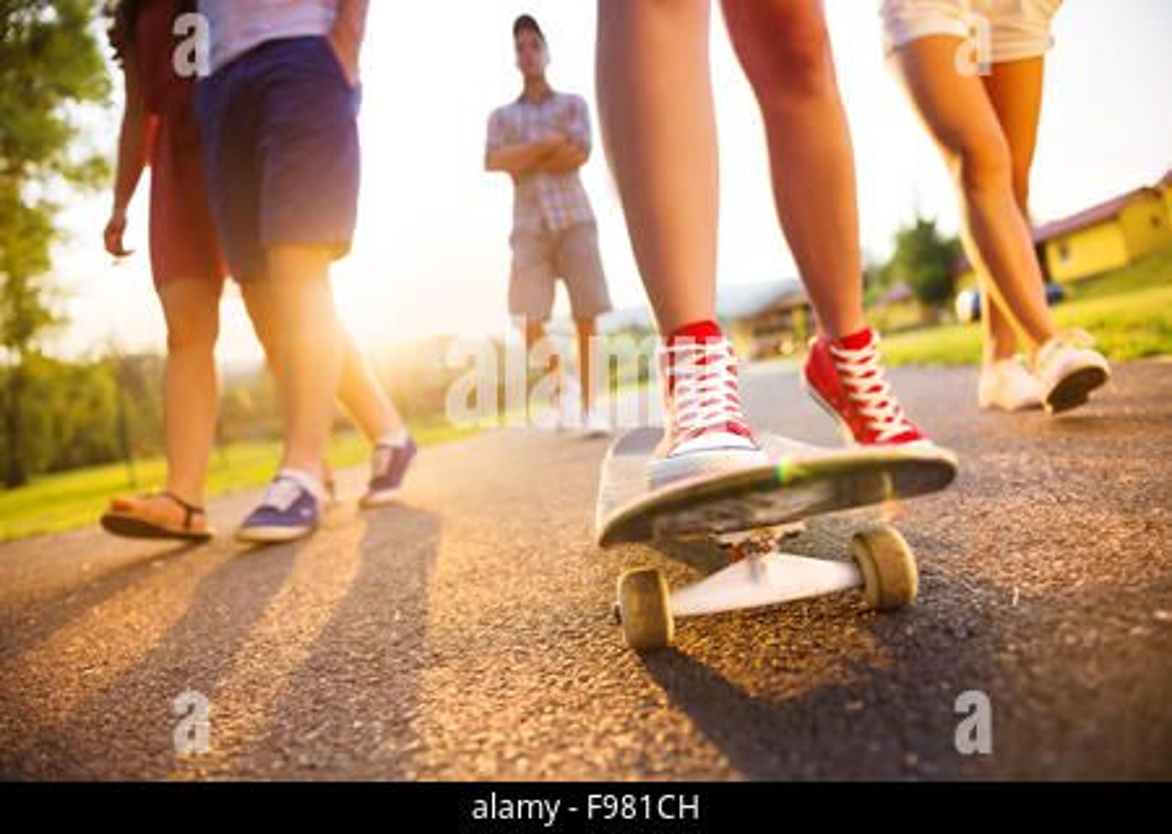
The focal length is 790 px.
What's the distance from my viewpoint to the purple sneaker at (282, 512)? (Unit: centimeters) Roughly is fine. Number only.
117
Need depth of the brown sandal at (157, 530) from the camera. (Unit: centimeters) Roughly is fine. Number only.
123
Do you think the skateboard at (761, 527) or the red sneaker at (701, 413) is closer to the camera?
skateboard
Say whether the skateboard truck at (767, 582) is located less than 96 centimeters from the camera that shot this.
Yes
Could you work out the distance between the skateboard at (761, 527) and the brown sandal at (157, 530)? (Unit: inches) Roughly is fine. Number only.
42
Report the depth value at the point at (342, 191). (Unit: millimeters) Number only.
1202
